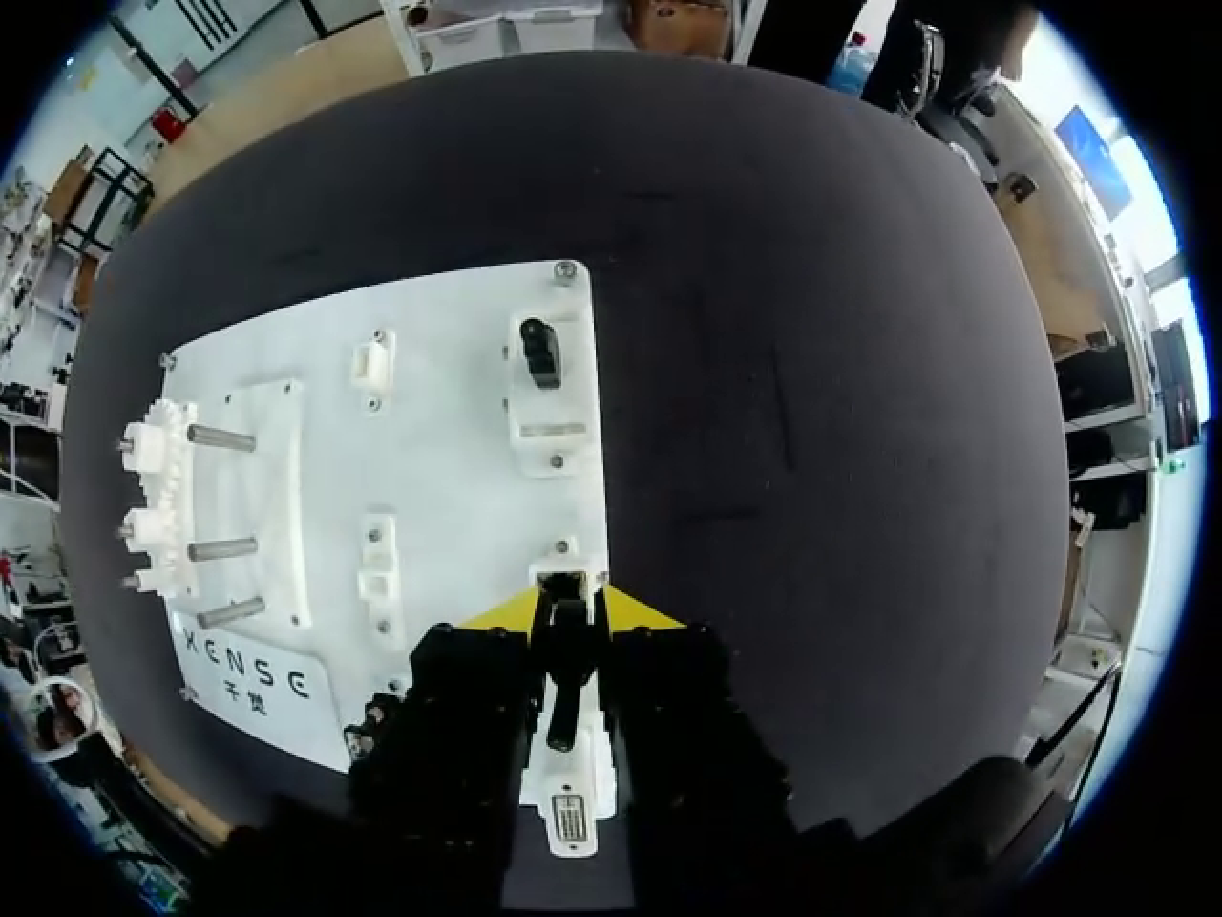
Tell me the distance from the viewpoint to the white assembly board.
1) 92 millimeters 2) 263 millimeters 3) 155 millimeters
3)
